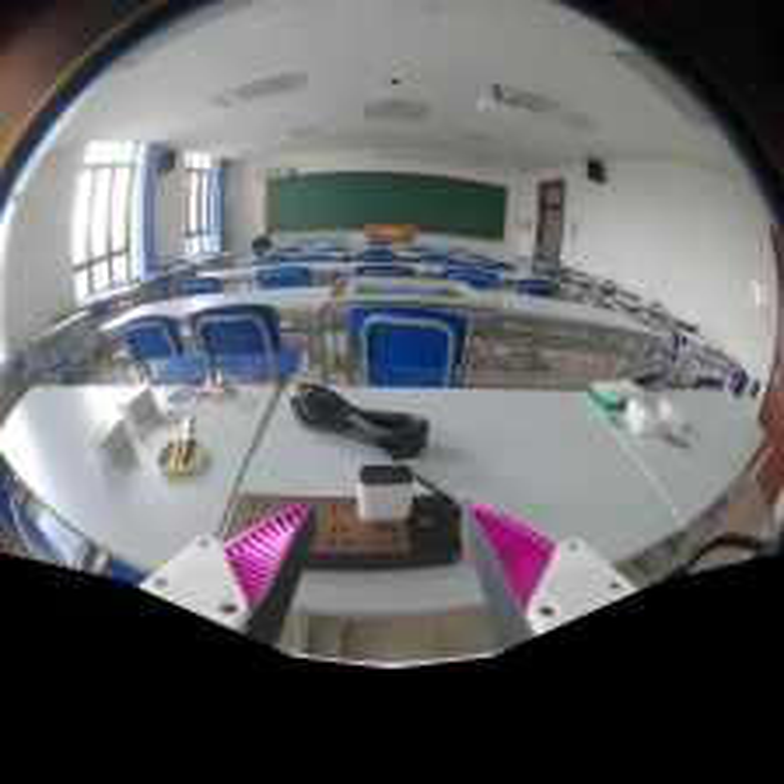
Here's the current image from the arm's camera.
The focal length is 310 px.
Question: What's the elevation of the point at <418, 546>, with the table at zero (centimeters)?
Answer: 3.2 cm.

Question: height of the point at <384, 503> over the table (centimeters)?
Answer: 5.6 cm.

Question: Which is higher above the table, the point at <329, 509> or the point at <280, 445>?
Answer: The point at <329, 509>.

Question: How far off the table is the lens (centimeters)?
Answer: 27.8 cm.

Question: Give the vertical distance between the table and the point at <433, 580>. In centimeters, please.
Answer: 0.0 cm.

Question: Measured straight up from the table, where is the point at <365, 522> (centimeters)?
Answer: 3.4 cm.

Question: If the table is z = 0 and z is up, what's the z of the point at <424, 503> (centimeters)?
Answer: 3.4 cm.

